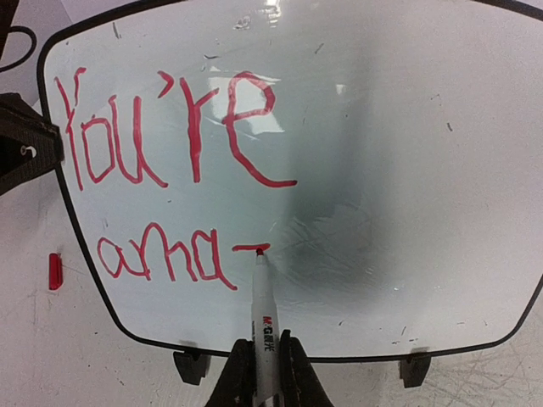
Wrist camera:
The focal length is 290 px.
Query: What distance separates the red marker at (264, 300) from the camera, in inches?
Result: 4.3 inches
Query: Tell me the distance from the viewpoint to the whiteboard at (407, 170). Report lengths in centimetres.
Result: 11.4 centimetres
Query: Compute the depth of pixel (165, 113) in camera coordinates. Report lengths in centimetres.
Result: 11.8 centimetres
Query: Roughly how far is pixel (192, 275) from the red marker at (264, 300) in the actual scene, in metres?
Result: 0.061 metres
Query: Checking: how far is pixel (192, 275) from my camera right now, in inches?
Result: 6.1 inches
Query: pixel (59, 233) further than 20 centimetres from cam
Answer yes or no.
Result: Yes
